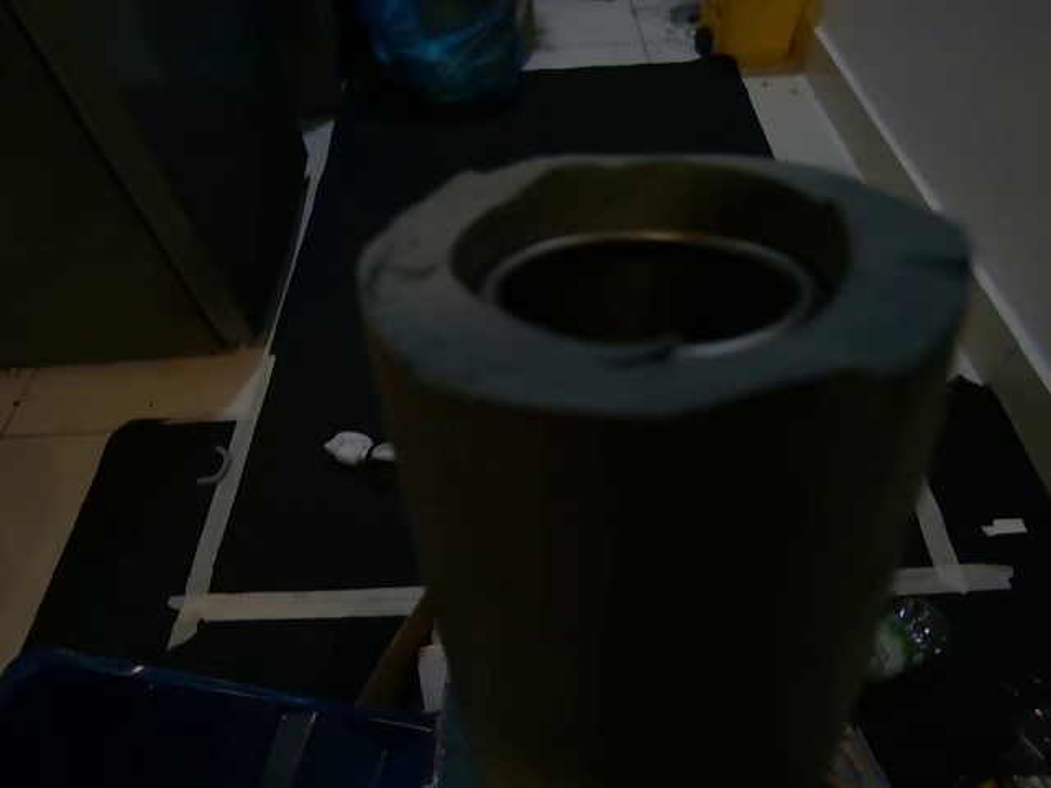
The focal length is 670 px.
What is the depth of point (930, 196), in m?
1.110
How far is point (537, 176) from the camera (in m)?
0.086
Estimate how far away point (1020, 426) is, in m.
0.916
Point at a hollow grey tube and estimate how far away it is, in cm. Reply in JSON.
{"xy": [662, 370], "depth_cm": 6.1}
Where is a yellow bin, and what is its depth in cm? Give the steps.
Location: (752, 32)
Edge pixels: (702, 31), (793, 31)
Size in the image = 793 - 702 = 91 px
True size ~ 21.1 cm
Distance from the camera = focal length * true size / size in the image = 670 * 21.1 / 91 = 155.4 cm
